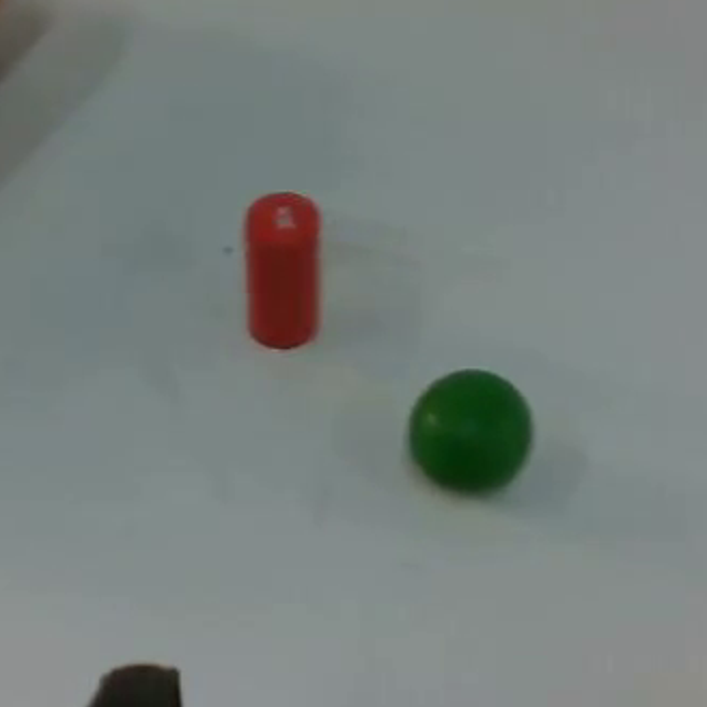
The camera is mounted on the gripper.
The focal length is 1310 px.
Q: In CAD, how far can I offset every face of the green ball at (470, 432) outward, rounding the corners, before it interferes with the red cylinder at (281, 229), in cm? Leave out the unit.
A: 6.6
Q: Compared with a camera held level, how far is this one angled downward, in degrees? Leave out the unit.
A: 48
